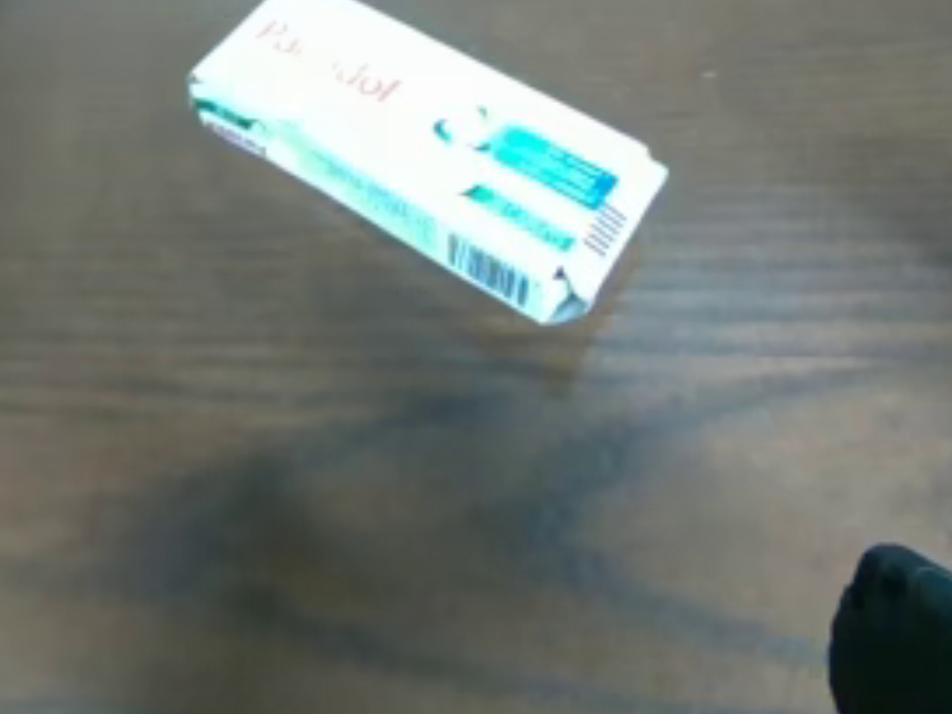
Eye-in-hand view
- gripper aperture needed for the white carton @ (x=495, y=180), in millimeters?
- ~53 millimeters
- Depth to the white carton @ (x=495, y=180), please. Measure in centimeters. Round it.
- ~30 centimeters
